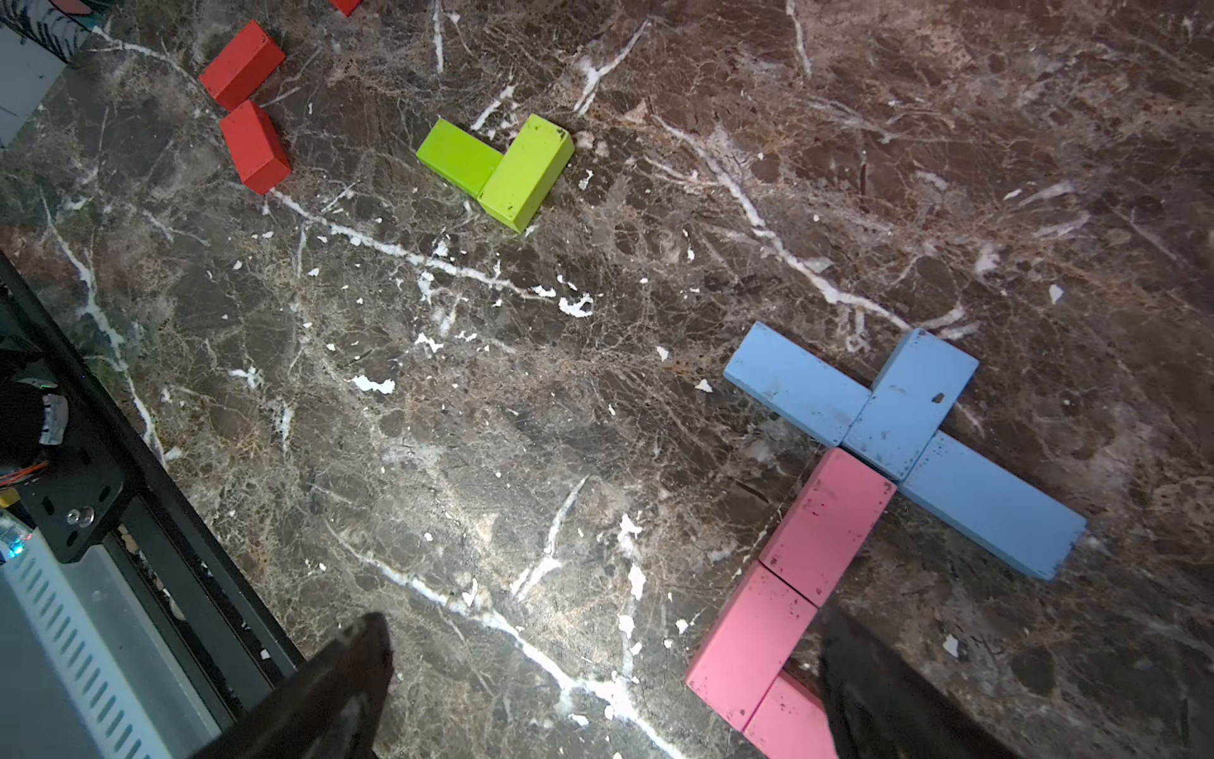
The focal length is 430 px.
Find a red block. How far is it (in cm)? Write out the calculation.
Position in the image: (250, 56)
Edge pixels: (213, 97), (269, 37)
Apparent size = √((269 - 213)² + (97 - 37)²) = 82 px
Actual size ≈ 6.0 cm
Depth = focal length × actual size / apparent size = 430 × 6.0 / 82 = 31.5 cm
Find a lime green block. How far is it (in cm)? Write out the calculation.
Position in the image: (520, 183)
Edge pixels: (497, 219), (556, 126)
Apparent size = √((556 - 497)² + (219 - 126)²) = 110 px
Actual size ≈ 6.2 cm
Depth = focal length × actual size / apparent size = 430 × 6.2 / 110 = 24.2 cm
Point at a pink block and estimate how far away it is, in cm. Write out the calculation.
Position in the image: (765, 618)
Edge pixels: (710, 706), (785, 584)
Apparent size = √((785 - 710)² + (706 - 584)²) = 143 px
Actual size ≈ 6.0 cm
Depth = focal length × actual size / apparent size = 430 × 6.0 / 143 = 18.0 cm
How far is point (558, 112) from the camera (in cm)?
27.2
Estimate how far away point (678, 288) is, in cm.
23.7
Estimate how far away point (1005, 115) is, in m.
0.215
